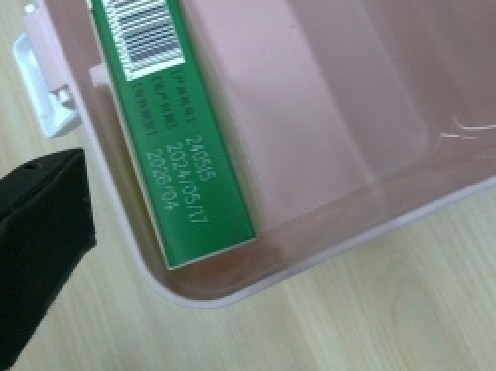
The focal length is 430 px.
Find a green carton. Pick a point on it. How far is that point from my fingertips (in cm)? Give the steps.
Where the fingertips would meet: pixel (295, 161), depth ≈ 11.2 cm
Green carton: pixel (173, 123), depth ≈ 13.3 cm
Ahead = object depth − fingertip depth = 13.3 − 11.2 = 2.1 cm
Right of the fingertips ≈ -3.6 cm
Down from the fingertips ≈ -1.0 cm
Total distance = √(ahead² + right² + down²) = √(2.1² + (-3.6)² + (-1.0)²) = 4.3 cm
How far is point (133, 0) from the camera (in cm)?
13.9
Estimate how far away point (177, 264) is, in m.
0.127
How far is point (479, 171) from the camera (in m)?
0.160
